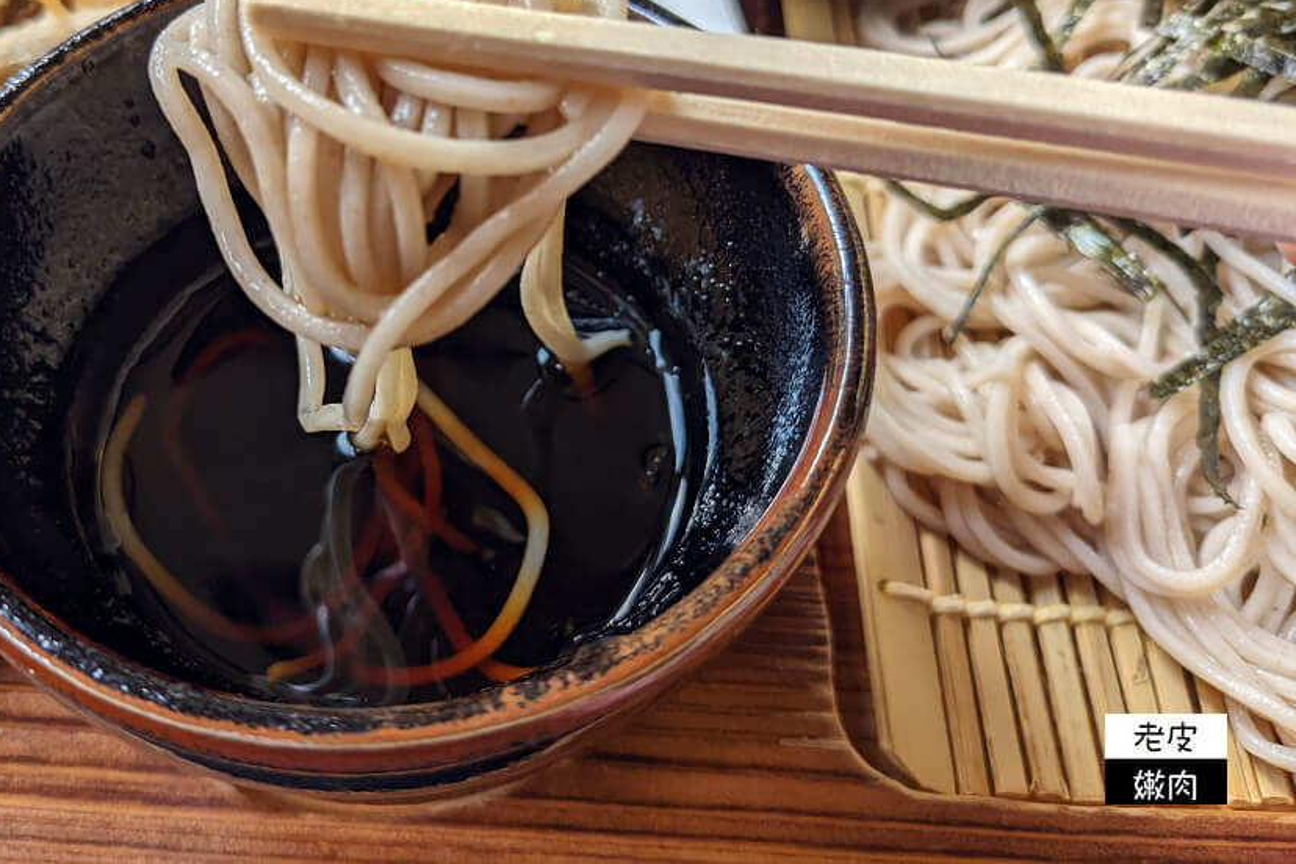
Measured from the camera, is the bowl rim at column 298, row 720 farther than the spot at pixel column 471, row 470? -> no
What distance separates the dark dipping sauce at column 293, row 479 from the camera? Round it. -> 17 cm
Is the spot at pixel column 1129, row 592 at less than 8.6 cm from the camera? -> no
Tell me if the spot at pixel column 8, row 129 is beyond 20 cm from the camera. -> no
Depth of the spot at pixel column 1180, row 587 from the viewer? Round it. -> 16 cm
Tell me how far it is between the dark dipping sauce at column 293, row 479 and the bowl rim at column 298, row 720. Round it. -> 5 cm
